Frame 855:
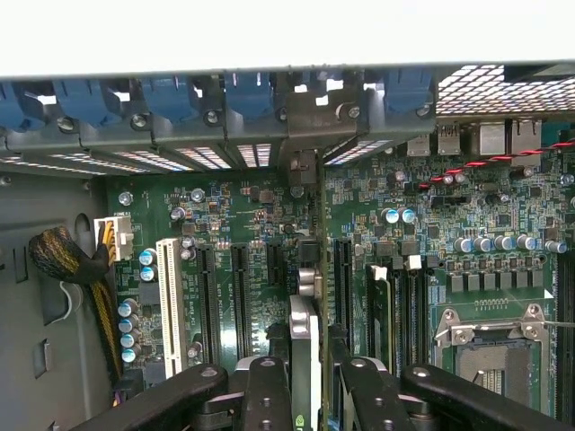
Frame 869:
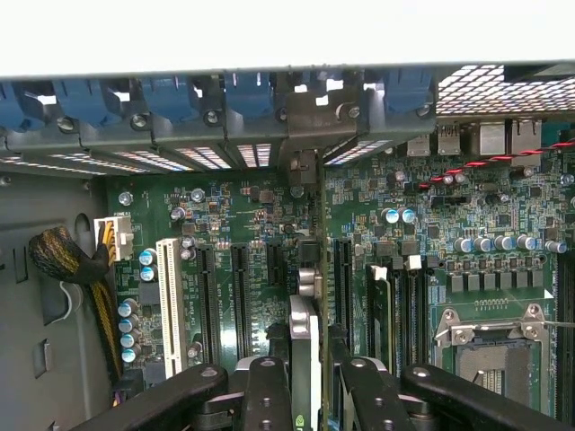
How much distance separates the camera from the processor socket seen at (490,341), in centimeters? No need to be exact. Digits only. 22
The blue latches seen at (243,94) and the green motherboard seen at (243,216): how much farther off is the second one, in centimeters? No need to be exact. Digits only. 12
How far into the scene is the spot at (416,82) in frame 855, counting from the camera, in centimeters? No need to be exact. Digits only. 9
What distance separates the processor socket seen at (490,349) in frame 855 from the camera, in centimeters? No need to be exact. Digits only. 22
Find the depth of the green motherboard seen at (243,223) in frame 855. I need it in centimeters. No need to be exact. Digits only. 21
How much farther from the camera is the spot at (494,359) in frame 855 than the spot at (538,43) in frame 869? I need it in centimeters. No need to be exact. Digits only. 16
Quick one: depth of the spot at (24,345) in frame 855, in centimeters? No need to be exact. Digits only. 14
